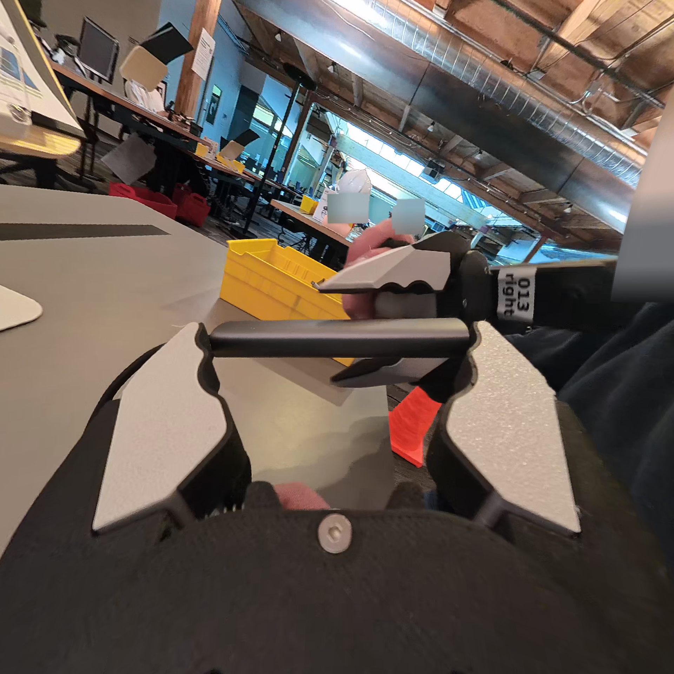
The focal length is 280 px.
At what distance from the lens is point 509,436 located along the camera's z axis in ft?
0.229

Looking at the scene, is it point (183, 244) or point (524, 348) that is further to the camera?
point (183, 244)

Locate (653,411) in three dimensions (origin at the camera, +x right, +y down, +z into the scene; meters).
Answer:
(0.260, 0.061, 0.232)

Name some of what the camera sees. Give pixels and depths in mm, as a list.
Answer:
- slim dark metal hub (339,337): 120 mm
- grey table (91,291): 358 mm
- yellow plastic bin (277,277): 461 mm

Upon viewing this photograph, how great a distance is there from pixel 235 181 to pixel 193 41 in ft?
5.421

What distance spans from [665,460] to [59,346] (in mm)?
506

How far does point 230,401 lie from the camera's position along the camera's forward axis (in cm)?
31.2

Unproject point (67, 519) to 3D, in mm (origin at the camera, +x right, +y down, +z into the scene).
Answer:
(-52, 35, 54)

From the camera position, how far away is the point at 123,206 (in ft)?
2.205

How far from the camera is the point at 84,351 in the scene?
0.279m

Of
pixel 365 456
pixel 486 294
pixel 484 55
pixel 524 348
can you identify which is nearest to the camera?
pixel 486 294

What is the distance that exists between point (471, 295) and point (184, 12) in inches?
310.55

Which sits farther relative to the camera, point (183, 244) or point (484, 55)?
point (484, 55)

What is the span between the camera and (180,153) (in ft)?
8.939

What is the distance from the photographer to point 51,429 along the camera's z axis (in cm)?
20.9

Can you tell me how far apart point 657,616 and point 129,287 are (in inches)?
20.15

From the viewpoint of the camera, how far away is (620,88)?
295.4 cm

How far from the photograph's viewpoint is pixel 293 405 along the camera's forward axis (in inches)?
13.92
